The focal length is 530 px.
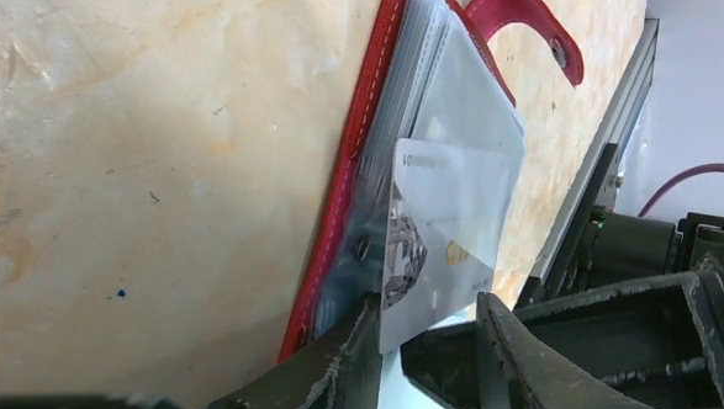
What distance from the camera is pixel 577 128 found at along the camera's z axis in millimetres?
341

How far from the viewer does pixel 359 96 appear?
0.134 metres

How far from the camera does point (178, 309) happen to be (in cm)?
10.2

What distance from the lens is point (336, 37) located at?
12.5cm

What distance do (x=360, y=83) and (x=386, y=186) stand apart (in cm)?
2.6

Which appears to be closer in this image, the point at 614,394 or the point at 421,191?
the point at 614,394

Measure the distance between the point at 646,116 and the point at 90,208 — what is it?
66.9 centimetres

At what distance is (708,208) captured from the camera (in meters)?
0.644

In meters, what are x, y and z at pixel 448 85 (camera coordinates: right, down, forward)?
(0.024, -0.033, 0.148)

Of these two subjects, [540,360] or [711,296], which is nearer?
[540,360]

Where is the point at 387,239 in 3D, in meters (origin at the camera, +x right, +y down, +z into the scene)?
(0.007, 0.009, 0.132)

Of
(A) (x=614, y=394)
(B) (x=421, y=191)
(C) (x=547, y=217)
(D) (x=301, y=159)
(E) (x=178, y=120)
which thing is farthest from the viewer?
(C) (x=547, y=217)

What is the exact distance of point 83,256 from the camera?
0.086 m

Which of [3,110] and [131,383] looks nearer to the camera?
[3,110]

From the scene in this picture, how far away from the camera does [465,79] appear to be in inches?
6.13

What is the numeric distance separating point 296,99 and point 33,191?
0.179ft

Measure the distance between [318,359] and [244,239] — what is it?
3.1cm

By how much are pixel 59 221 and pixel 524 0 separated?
156 millimetres

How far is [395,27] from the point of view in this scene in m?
0.139

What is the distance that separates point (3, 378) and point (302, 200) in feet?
0.211

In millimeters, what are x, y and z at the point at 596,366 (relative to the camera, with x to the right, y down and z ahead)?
(63, 44, 134)

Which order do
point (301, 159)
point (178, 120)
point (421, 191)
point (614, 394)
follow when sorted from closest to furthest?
point (614, 394)
point (178, 120)
point (301, 159)
point (421, 191)

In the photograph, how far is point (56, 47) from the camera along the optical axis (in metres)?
0.078
